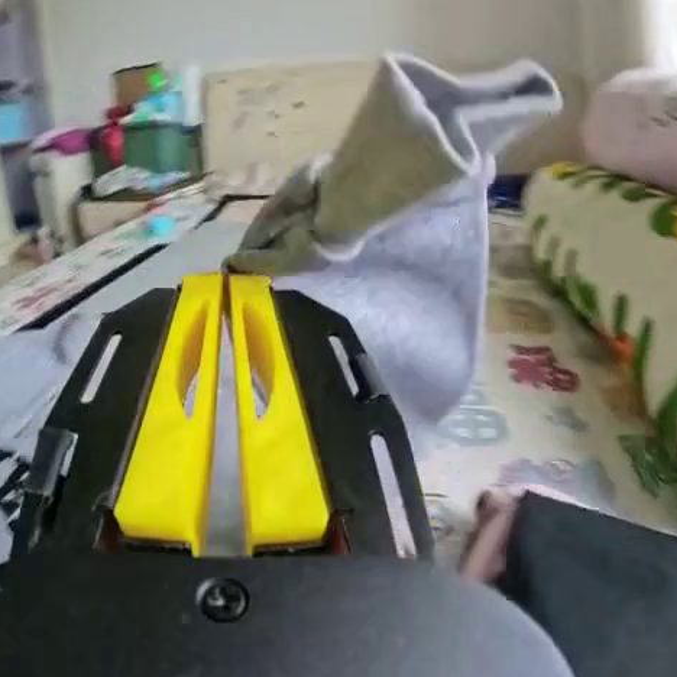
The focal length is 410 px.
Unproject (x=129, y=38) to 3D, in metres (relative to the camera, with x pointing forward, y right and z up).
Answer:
(2.304, -1.493, 2.316)

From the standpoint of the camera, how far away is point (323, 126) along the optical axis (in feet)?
8.227

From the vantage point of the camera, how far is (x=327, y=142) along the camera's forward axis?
2.505 m

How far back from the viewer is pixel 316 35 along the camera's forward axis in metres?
2.267

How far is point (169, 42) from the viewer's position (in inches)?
91.61

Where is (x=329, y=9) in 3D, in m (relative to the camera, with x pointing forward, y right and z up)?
(2.167, 0.066, 2.127)

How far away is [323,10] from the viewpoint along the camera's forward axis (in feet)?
7.135

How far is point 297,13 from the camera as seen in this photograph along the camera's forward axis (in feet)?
7.200

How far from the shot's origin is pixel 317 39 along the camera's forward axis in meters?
2.279

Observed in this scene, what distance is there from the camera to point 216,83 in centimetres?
245.8

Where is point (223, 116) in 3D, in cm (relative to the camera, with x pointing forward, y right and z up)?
(255.3, -76.3, 158.0)

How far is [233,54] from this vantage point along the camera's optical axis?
2363 mm
